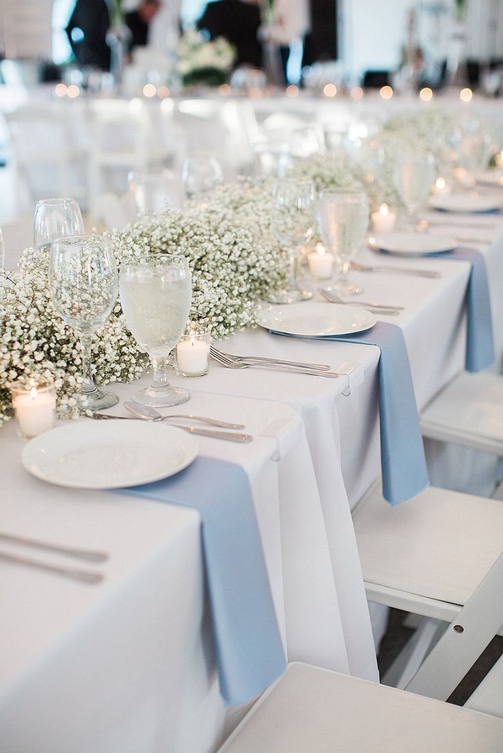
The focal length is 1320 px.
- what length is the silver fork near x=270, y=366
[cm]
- 18.0 centimetres.
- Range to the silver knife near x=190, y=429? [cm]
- 161.7 centimetres.
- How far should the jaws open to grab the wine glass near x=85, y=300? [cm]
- 7.8 centimetres.
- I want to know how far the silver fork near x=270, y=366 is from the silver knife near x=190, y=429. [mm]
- 270 millimetres.
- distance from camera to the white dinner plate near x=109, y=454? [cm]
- 152.1 centimetres.
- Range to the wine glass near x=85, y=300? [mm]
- 1645 millimetres.
